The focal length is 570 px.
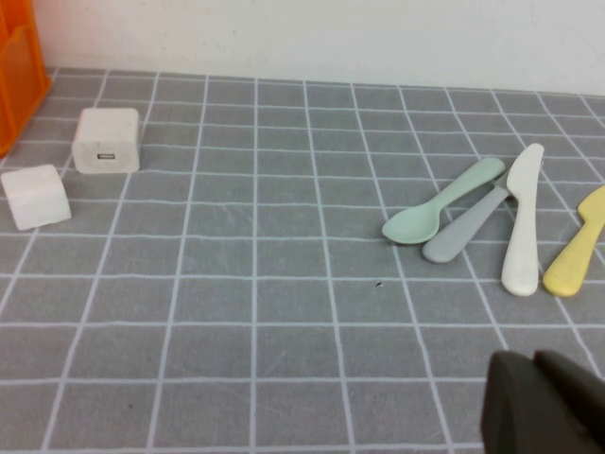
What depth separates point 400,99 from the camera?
650 mm

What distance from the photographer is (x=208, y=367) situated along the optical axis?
36.0 cm

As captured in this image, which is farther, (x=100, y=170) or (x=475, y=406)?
(x=100, y=170)

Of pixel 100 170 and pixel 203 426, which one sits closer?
pixel 203 426

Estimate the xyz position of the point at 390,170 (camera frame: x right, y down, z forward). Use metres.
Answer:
(0.085, -0.065, 0.542)

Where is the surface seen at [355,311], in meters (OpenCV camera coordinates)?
(0.039, 0.051, 0.405)

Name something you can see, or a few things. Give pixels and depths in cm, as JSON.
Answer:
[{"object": "yellow utensil", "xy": [577, 250], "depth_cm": 47.0}, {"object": "white knife", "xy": [522, 222], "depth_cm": 47.9}, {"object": "grey utensil", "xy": [468, 232], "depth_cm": 46.5}, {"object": "mint spoon", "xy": [425, 213], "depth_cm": 48.3}]

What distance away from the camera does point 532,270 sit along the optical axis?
17.30 inches

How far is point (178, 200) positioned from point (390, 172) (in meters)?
0.200

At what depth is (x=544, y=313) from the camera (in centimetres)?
42.3

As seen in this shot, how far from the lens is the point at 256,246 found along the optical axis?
0.446 metres

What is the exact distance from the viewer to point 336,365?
0.369m

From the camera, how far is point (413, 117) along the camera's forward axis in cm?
62.2

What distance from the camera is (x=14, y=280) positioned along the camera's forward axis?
0.397m

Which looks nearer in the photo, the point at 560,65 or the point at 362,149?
the point at 362,149

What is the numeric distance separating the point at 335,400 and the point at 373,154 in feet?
0.925

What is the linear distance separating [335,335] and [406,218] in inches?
5.45

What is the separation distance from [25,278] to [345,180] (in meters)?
0.275
